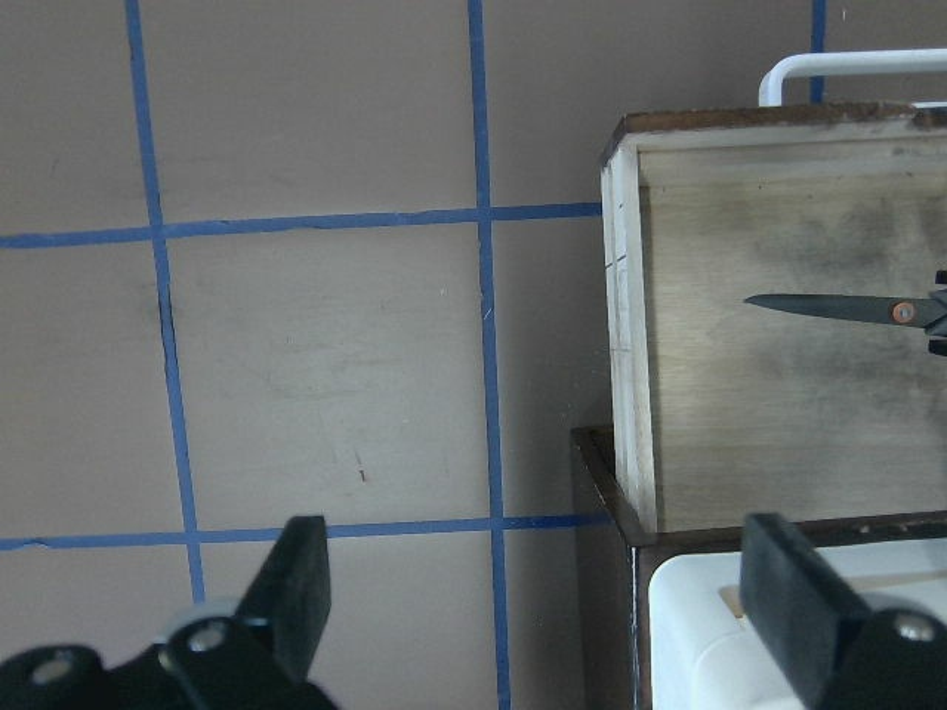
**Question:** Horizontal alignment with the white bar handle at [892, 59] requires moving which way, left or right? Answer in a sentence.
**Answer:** With the gripper as reference, the white bar handle at [892, 59] sits to the right.

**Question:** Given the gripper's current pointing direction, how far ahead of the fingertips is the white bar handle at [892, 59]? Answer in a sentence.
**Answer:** The approach-axis offset between the TCP and the white bar handle at [892, 59] is 23.8cm.

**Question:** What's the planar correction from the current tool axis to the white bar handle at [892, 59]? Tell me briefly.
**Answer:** Go 19.5cm right and 14.7cm up.

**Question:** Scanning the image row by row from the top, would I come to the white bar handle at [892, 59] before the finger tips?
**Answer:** Yes.

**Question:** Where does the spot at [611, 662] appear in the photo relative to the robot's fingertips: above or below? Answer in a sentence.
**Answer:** The spot at [611, 662] appears below the robot's fingertips in the photo.

